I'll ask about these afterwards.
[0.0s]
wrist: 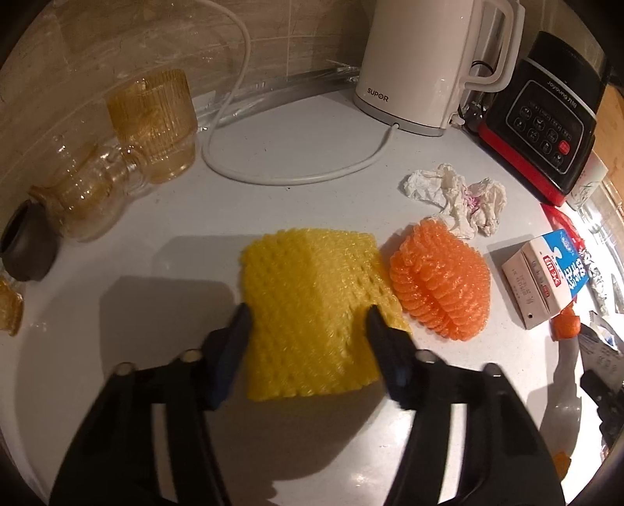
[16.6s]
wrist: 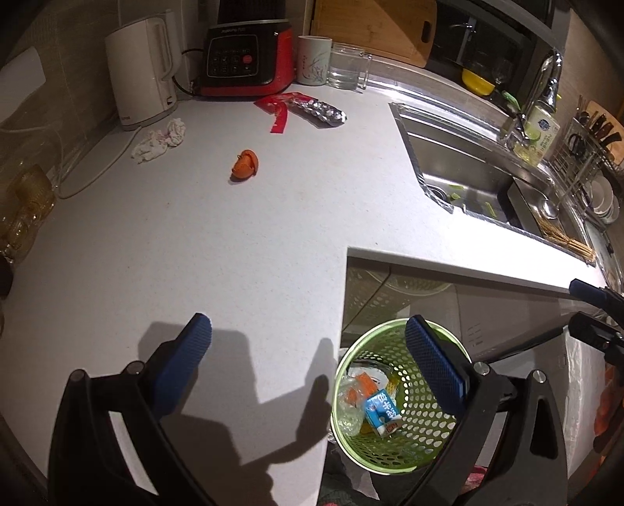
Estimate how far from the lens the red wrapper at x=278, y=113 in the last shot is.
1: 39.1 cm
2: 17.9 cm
1
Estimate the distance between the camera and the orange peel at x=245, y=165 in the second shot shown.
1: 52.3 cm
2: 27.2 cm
2
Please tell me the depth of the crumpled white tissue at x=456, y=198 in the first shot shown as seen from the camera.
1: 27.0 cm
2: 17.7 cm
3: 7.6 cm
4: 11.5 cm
2
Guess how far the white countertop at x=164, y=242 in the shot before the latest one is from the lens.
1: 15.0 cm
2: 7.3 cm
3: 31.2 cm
1
